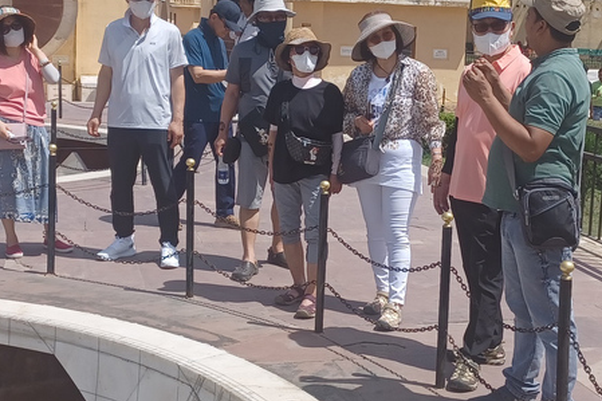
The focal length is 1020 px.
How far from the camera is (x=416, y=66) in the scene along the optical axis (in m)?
5.60

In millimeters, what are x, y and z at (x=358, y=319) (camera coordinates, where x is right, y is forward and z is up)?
(324, 5864, -676)

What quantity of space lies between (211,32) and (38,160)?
1681 mm

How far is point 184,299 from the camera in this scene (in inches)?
240

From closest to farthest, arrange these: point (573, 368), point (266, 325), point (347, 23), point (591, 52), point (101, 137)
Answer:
point (573, 368) < point (266, 325) < point (101, 137) < point (347, 23) < point (591, 52)

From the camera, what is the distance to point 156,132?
22.2ft

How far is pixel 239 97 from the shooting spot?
6.82 meters

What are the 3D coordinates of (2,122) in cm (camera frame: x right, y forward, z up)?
(-200, 670, 52)

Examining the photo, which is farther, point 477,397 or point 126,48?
point 126,48

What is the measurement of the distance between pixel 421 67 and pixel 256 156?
1439 mm

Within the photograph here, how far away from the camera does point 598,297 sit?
6.48 m

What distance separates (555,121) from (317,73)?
2.37m

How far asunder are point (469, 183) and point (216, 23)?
3.22 metres

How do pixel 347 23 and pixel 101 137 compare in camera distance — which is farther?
pixel 347 23

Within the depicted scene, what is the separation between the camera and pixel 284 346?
527cm

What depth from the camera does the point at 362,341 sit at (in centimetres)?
545

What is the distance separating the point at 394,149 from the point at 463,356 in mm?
1195

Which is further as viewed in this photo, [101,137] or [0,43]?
[101,137]

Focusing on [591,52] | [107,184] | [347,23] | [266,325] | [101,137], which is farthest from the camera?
[591,52]

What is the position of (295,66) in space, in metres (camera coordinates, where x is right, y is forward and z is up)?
(-0.03, 5.78, 0.76)

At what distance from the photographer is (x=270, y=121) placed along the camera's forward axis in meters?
5.93

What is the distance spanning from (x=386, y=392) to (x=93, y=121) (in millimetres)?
3023

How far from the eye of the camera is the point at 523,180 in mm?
4177
